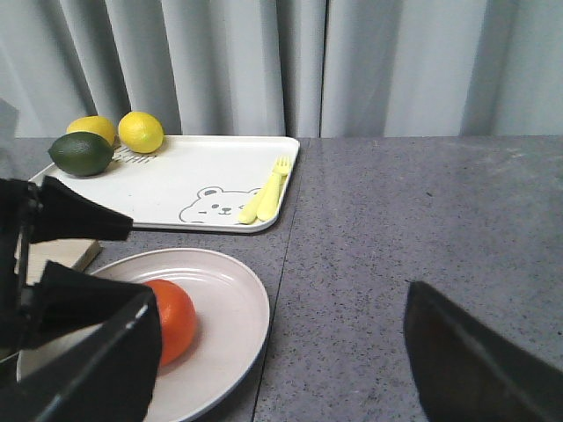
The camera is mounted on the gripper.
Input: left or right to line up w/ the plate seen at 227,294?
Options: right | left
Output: left
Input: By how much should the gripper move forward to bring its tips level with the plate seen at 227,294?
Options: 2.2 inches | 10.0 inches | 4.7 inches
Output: 10.0 inches
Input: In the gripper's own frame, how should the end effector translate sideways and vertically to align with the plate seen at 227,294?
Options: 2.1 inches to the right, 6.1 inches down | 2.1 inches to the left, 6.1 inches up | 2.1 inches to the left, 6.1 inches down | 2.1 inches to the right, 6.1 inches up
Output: 2.1 inches to the left, 6.1 inches down
